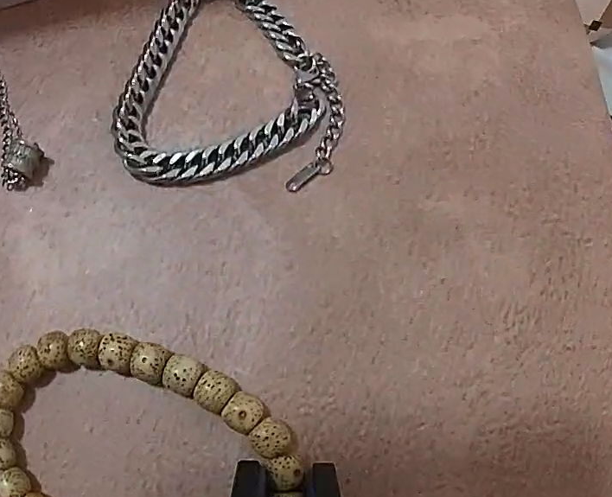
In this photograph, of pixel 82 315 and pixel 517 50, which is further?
pixel 517 50

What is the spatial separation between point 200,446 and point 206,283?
41mm

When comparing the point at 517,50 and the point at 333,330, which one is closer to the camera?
the point at 333,330

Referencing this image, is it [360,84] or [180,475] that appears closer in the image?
[180,475]

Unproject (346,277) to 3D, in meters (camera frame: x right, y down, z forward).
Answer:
(0.010, 0.007, 0.136)

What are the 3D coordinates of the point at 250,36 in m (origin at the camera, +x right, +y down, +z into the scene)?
(-0.016, -0.065, 0.152)

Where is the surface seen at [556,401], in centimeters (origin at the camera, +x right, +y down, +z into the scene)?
(7.0, 4.0, 13.1)

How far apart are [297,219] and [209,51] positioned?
5.9cm

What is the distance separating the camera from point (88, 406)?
0.406 ft

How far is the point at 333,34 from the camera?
153 mm

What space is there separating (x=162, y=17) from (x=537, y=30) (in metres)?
0.12

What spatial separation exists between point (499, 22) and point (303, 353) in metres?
0.13

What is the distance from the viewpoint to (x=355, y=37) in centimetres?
15.4

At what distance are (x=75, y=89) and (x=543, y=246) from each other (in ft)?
0.47

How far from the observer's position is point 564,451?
128 mm

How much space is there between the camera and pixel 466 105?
151 millimetres

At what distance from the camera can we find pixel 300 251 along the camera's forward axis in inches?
5.38

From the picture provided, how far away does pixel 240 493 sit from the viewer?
0.10 metres

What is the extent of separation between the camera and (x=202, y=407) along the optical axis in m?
0.12

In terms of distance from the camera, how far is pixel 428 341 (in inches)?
5.23

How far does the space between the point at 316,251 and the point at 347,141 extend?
33mm
